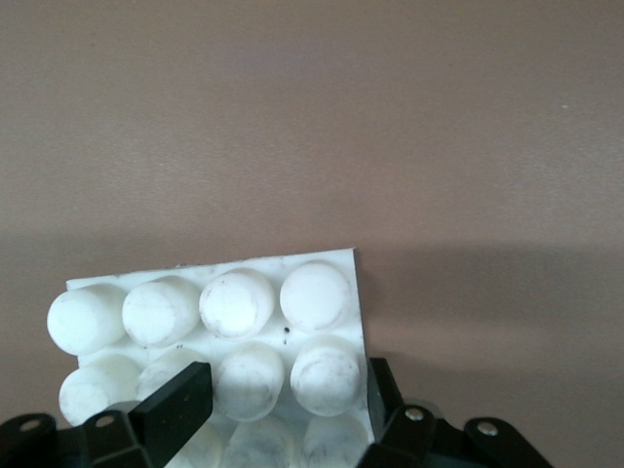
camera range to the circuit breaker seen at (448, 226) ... not in this picture
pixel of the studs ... (278, 389)
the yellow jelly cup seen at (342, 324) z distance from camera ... not in frame
